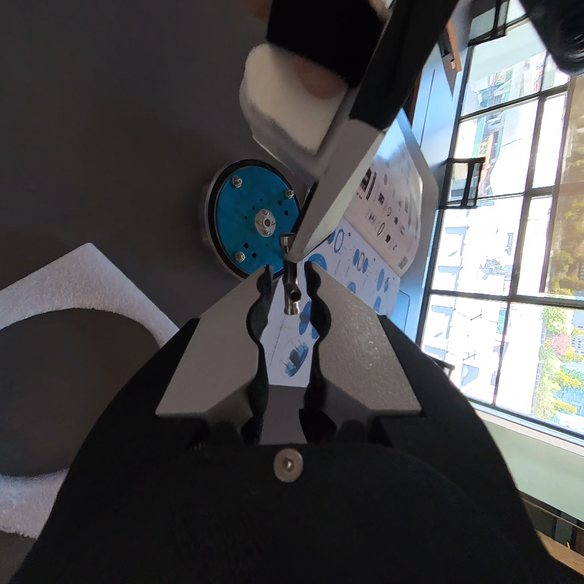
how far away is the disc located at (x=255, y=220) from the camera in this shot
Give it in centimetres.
Roughly 18.5 cm

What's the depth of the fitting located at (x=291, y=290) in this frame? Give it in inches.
Roughly 5.3 in

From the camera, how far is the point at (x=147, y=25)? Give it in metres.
Roughly 0.146 m

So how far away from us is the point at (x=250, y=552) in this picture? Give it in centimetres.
Roughly 4.0 cm

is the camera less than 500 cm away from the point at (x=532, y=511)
Yes

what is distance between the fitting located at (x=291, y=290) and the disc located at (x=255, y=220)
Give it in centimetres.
Roughly 7.6 cm

